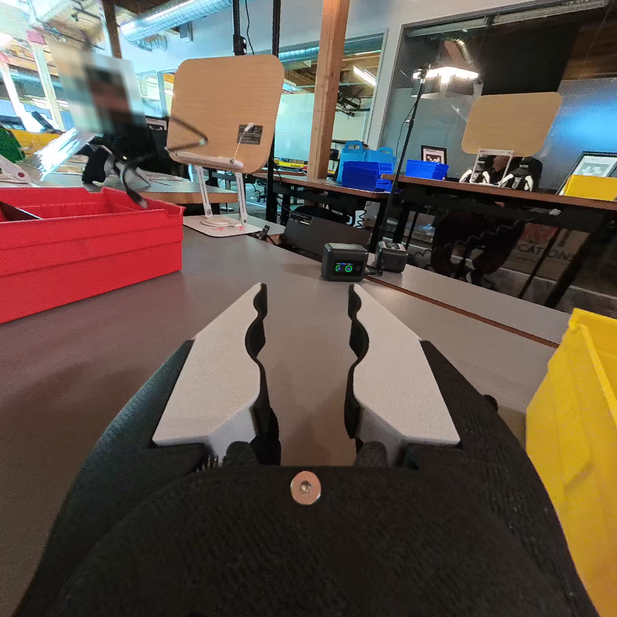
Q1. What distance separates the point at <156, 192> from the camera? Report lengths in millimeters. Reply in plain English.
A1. Measured from the camera, the point at <156, 192> is 702mm away.

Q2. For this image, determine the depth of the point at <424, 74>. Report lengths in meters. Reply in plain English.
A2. The depth of the point at <424, 74> is 1.300m.

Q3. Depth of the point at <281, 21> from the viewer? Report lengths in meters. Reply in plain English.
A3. The estimated depth of the point at <281, 21> from the camera is 3.849m.

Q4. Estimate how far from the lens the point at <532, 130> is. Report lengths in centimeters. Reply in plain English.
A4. In this image, the depth of the point at <532, 130> is roughly 116.6cm.

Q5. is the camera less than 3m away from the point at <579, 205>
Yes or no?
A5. yes

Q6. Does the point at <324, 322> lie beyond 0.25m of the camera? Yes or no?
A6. yes

